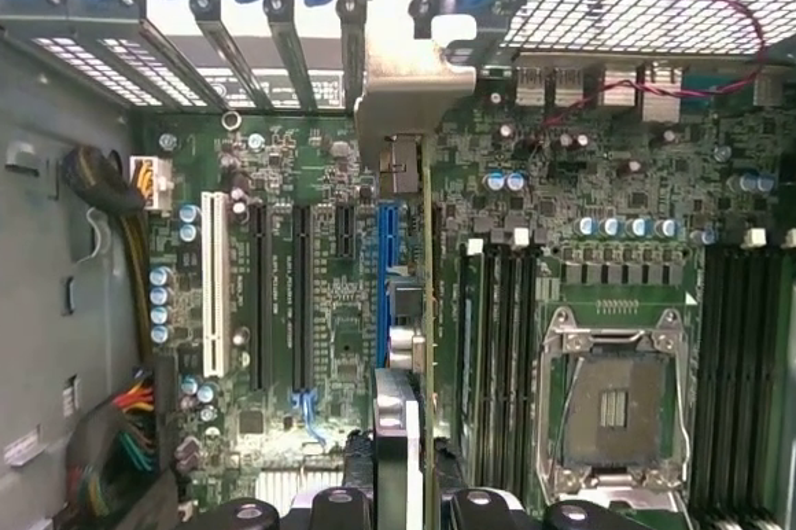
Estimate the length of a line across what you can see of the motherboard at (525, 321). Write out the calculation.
Physical span: about 30.8 cm
Edge pixels: (153, 313), (778, 328)
Apparent span = sqrt((778 - 153)^2 + (328 - 313)^2) = 625 px
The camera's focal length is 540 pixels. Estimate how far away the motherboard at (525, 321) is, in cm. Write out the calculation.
Distance = focal length * physical span / apparent span = 540 * 30.8 / 625 = 26.6 cm
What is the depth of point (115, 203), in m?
0.202
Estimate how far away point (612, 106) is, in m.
0.237
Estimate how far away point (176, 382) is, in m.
0.259
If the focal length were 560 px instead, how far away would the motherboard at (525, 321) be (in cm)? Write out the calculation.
Distance = focal length * physical span / apparent span = 560 * 30.8 / 625 = 27.6 cm
